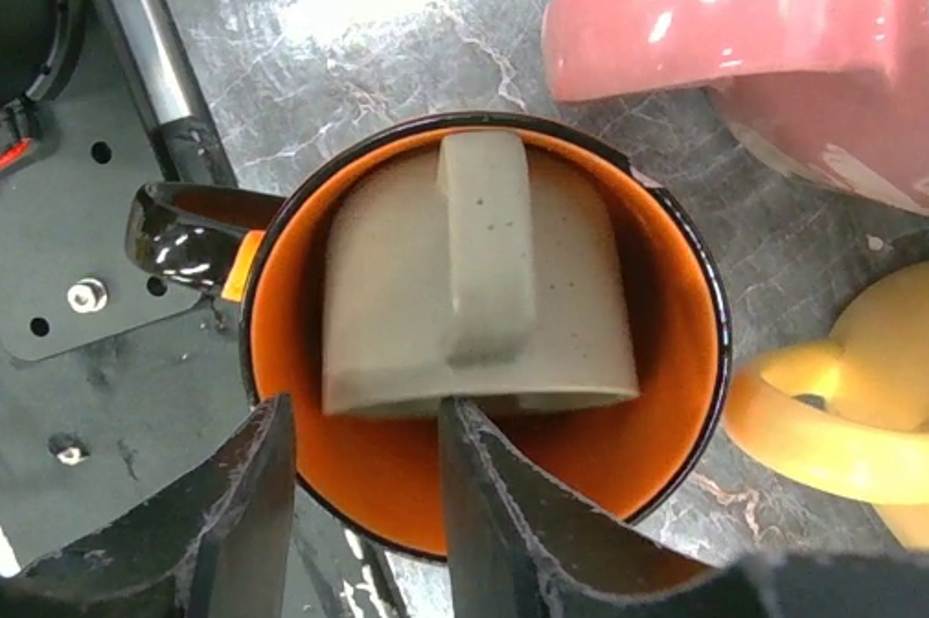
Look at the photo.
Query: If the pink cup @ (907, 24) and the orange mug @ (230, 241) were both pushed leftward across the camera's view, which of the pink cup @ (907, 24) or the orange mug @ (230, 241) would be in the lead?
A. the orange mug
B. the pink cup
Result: A. the orange mug
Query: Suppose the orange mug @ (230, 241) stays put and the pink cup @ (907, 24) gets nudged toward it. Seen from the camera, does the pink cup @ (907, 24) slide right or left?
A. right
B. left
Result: B. left
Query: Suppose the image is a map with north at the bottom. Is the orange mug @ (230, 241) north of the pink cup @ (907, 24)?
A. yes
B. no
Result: A. yes
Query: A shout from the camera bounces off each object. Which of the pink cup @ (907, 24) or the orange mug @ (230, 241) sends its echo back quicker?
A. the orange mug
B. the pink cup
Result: B. the pink cup
